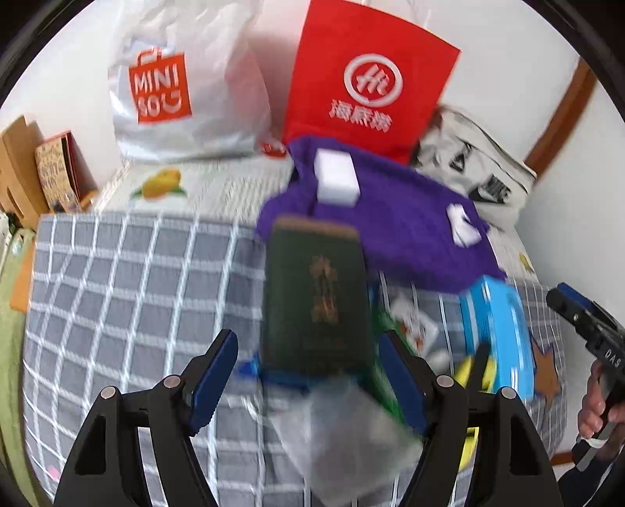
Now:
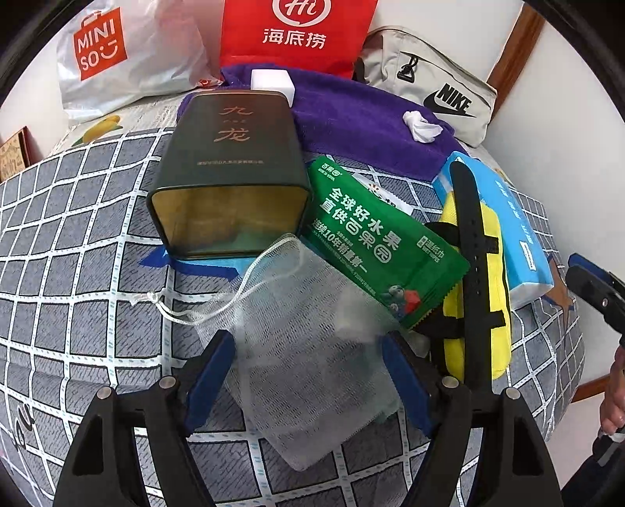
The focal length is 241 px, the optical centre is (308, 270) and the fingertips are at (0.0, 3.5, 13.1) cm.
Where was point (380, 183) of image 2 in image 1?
[418, 305]
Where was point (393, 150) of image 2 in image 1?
[436, 265]
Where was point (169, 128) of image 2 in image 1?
[243, 227]
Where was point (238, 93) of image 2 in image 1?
[320, 232]
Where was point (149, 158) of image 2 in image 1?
[229, 268]
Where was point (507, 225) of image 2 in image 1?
[506, 354]
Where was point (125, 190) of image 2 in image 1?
[209, 297]
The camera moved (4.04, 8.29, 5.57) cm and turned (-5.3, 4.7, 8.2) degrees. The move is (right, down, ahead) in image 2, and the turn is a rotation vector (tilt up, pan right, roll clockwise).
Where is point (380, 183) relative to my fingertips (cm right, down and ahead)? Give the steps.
In image 1: (418, 305)
Lens distortion: too large to triangulate
Depth ≈ 21.2 cm
Right of the camera ≈ 6.9 cm
Down from the camera ≈ -8.4 cm
From the fingertips = (right, down, depth) - fingertips = (6.9, -8.4, 21.2) - (0.0, 3.5, 13.1) = (6.9, -11.9, 8.1) cm
Between the fingers? no
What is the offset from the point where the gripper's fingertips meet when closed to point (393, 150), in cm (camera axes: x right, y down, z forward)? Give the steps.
In image 1: (436, 265)
Lens distortion: too large to triangulate
Depth ≈ 20.5 cm
Right of the camera ≈ 8.4 cm
Down from the camera ≈ -11.9 cm
From the fingertips = (right, down, depth) - fingertips = (8.4, -11.9, 20.5) - (0.0, 3.5, 13.1) = (8.4, -15.4, 7.4) cm
Between the fingers? no
